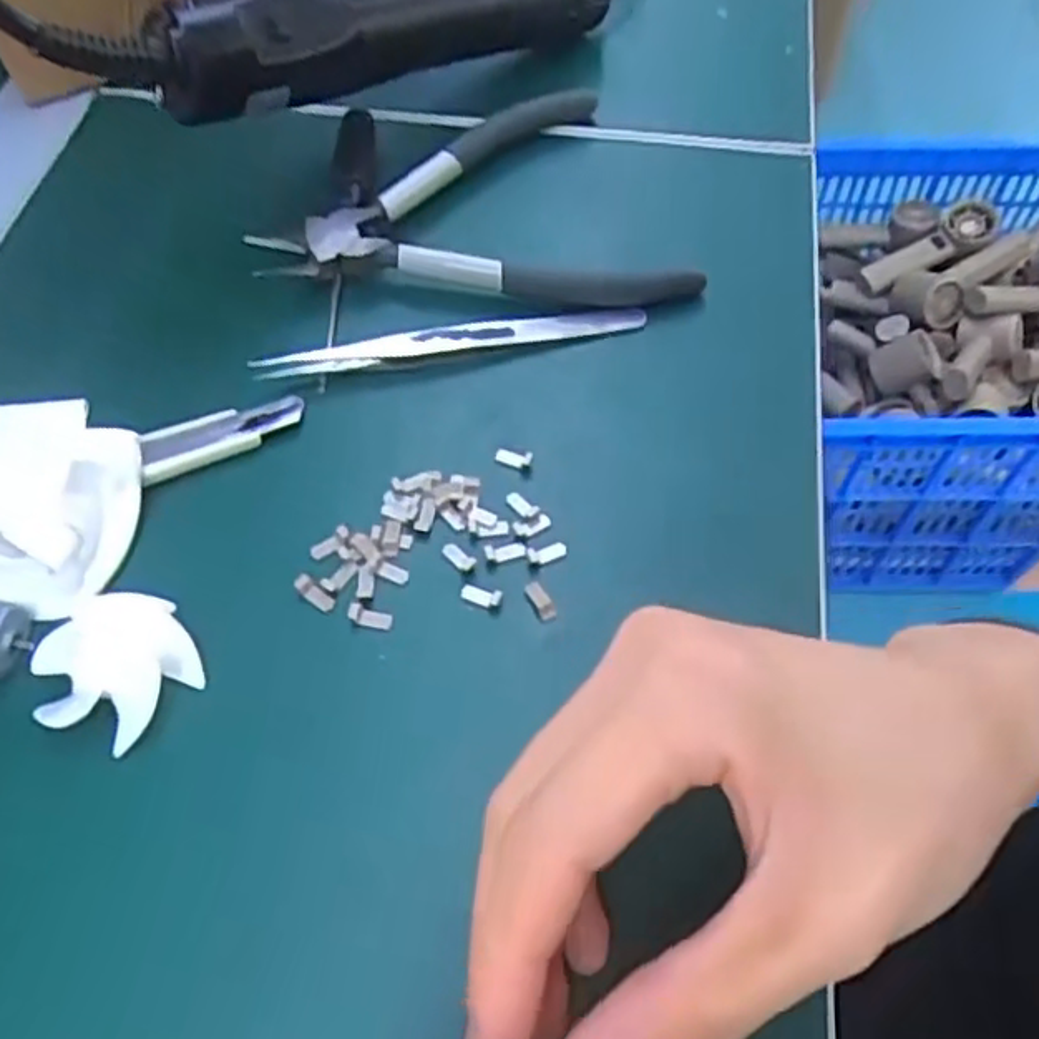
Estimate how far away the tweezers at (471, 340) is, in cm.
31.1
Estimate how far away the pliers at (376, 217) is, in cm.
34.3
